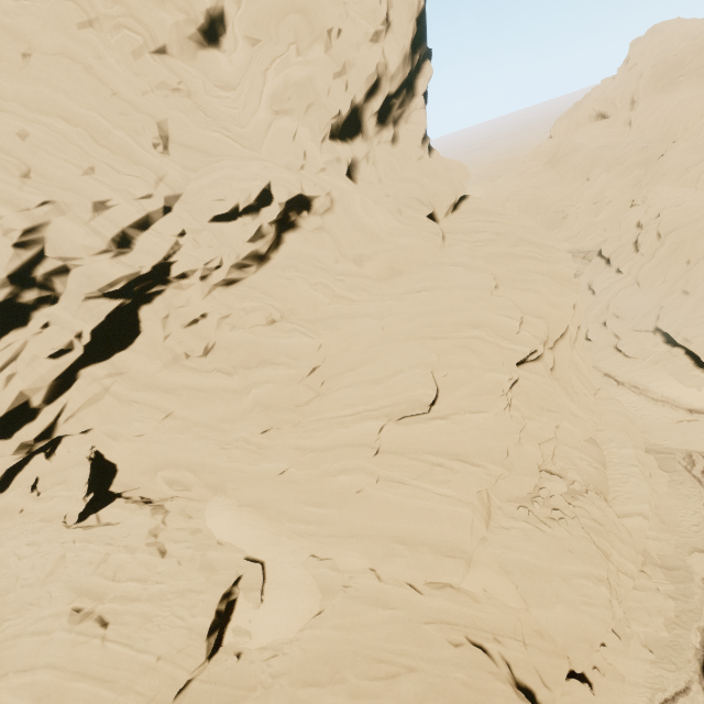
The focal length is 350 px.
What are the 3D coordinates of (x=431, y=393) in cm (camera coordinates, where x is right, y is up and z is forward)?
(403, -208, 1778)

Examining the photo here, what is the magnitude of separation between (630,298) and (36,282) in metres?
51.7

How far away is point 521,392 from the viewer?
19.9 meters

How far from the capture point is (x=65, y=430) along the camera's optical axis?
19016 mm

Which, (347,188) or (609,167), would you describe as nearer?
(347,188)

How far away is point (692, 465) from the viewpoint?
87.5ft

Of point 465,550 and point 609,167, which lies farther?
point 609,167

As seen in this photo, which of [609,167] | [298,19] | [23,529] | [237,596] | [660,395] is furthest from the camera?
[609,167]

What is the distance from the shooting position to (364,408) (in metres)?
18.3

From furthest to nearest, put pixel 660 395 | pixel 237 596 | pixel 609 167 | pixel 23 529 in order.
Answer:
pixel 609 167
pixel 660 395
pixel 23 529
pixel 237 596

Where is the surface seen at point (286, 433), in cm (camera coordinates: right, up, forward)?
(-353, -442, 1897)

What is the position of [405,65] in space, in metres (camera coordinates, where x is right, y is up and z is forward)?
(3.33, 17.90, 21.98)

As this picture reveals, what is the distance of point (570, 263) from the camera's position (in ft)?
76.1

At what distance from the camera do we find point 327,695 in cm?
1284

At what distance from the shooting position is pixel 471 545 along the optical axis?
1619cm

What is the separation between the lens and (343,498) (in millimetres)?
17172

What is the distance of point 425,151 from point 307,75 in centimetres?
987

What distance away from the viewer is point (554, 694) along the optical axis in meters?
13.9

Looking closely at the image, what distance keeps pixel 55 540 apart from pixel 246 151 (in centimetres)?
2316

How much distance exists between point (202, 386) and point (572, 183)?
76.6 meters

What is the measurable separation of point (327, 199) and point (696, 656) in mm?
29776

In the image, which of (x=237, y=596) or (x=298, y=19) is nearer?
(x=237, y=596)

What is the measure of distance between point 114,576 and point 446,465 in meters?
15.6
